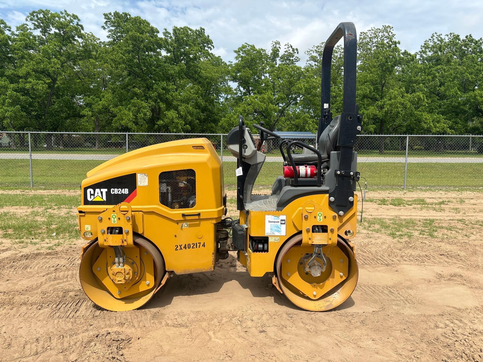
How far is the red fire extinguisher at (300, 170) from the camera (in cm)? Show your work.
Endpoints: (283, 171), (317, 171)
Physical size ≈ 38.9 cm
Apparent size = 317 - 283 = 34 px
Focal length ≈ 350 px
Distance from the camera = focal length × physical size / apparent size = 350 × 38.9 / 34 = 400.4 cm
